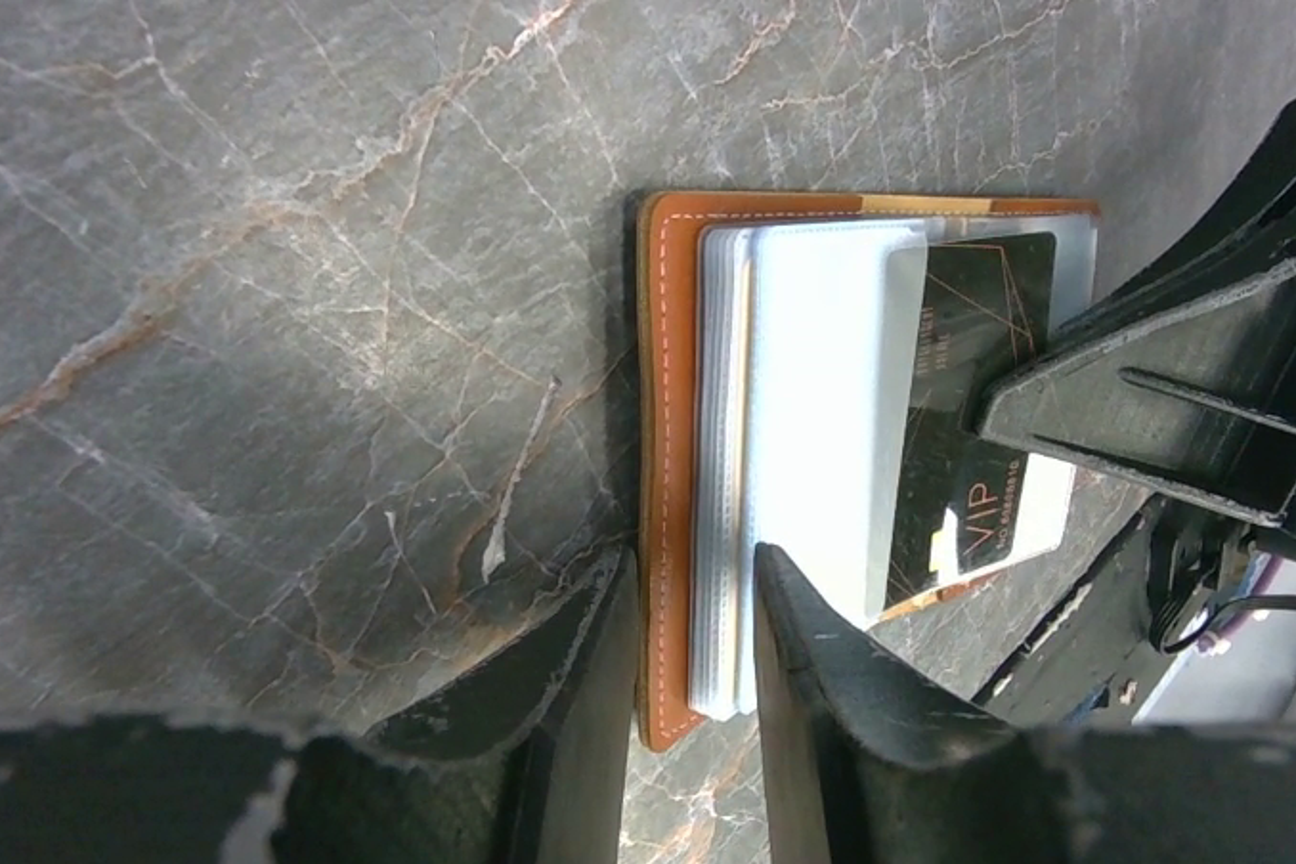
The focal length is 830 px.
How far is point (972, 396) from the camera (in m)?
0.195
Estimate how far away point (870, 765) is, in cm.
5.3
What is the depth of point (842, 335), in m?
0.159
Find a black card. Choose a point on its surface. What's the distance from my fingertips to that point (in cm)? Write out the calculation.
Where the fingertips would meet: at (690, 565), depth ≈ 14.9 cm
Black card: at (989, 276), depth ≈ 18.6 cm
Ahead = object depth − fingertip depth = 18.6 − 14.9 = 3.7 cm
Right of the fingertips ≈ 6.7 cm
Down from the fingertips ≈ -6.0 cm
Distance = √(ahead² + right² + down²) = √(3.7² + 6.7² + (-6.0)²) = 9.7 cm
